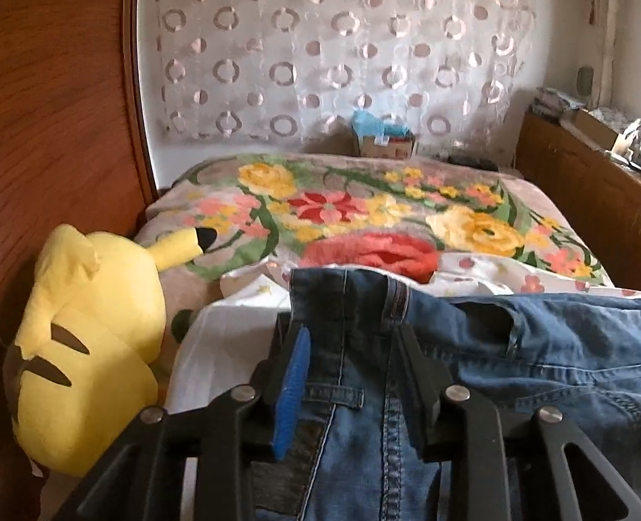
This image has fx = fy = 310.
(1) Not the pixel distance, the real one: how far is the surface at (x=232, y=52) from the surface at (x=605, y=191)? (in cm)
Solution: They're about 209.1 centimeters apart.
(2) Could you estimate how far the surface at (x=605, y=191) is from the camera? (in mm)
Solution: The depth is 1046 millimeters.
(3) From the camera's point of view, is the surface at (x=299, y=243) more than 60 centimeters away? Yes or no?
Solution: yes
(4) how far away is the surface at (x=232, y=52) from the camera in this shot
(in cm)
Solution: Somewhere near 138.7 centimeters.
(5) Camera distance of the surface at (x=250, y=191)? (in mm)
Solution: 960 millimeters, roughly.
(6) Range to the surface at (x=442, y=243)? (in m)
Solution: Maybe 0.815 meters.
